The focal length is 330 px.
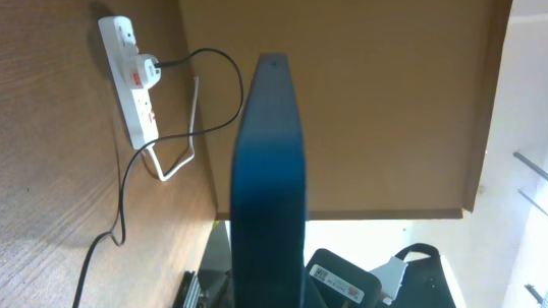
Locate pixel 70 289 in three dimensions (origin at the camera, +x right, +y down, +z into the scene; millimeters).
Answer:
(-235, 157, 379)

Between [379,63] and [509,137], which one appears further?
[509,137]

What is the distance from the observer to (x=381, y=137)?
0.915 metres

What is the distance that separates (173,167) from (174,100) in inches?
6.14

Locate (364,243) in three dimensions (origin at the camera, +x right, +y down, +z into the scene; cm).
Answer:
(73.6, 73.1, 267.8)

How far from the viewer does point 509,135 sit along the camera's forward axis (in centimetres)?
245.3

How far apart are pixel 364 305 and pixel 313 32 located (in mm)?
748

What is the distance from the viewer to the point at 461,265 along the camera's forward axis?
2.912 meters

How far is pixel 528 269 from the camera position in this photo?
2.809 meters

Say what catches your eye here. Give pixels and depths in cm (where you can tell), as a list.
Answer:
- socket (132,86): 49.5 cm
- phone (268,198)

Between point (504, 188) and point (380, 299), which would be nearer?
point (380, 299)

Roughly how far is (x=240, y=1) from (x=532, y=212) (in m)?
2.999

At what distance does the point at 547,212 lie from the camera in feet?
8.399

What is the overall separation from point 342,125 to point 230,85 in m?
0.325

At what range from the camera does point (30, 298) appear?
0.323 meters

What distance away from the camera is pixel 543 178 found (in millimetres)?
2523

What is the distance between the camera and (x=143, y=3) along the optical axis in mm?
622

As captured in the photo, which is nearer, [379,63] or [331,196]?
[379,63]
